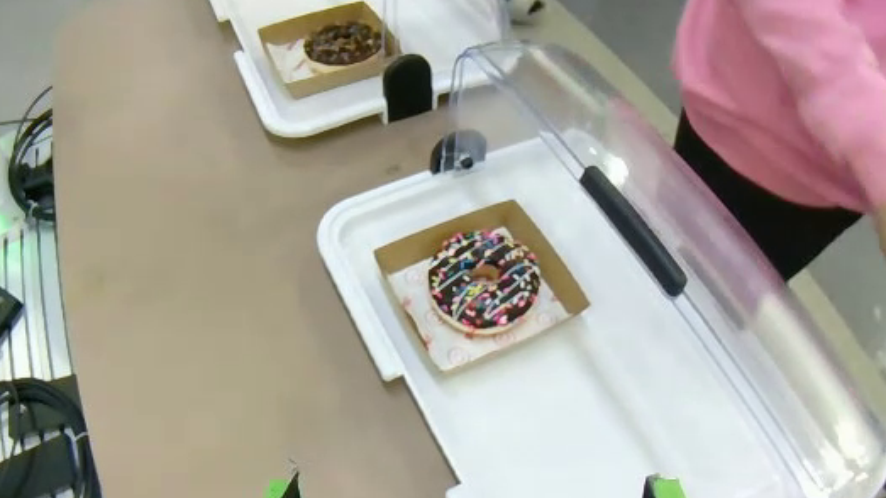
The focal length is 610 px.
How broad is the chocolate donut @ 483,275?
1: 14.6 centimetres
2: 8.9 centimetres
2: 8.9 centimetres
What's the distance to the cardboard box @ 283,38 from the camera position?
1: 37.6 centimetres
2: 68.8 centimetres
3: 230.2 centimetres
4: 125.8 centimetres
2: 68.8 centimetres
